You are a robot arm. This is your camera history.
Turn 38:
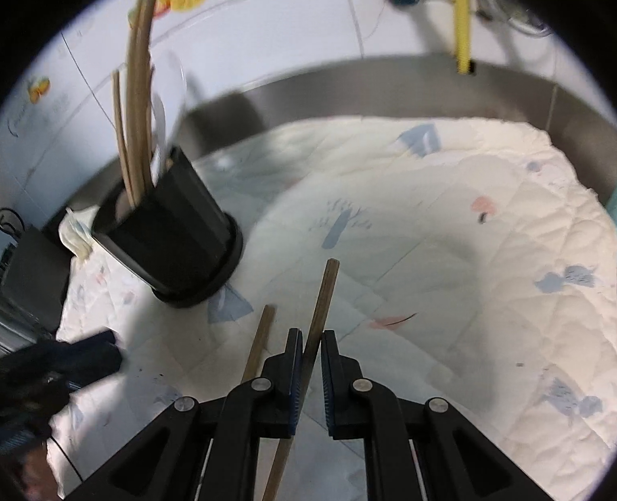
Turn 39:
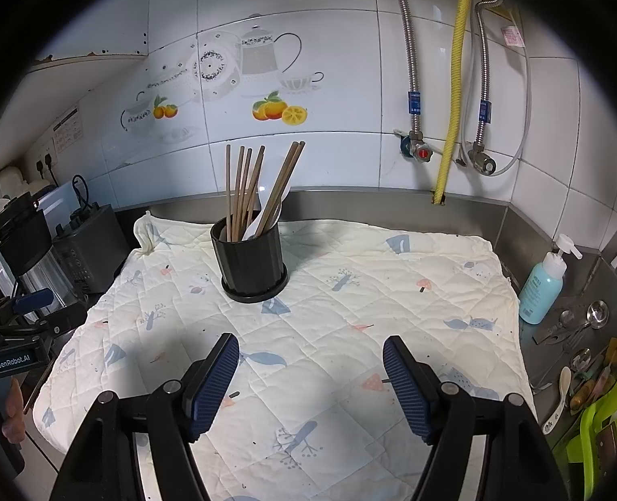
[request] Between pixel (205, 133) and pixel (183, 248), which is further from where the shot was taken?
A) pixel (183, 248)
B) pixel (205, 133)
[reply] A
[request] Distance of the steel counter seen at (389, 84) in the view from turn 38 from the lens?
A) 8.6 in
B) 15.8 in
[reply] A
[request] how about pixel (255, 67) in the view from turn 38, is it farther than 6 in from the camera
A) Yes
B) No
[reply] A
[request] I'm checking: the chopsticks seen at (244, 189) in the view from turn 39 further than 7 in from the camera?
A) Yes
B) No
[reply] A
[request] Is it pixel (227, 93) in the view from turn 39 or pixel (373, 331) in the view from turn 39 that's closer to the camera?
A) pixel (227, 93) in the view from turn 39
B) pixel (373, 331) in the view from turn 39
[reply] B
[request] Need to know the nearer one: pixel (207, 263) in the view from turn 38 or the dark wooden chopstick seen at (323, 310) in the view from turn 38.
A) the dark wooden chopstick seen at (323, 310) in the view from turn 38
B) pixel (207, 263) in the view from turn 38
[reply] A
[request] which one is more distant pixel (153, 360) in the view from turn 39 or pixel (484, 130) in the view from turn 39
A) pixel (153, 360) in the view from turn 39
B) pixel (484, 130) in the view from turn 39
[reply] B
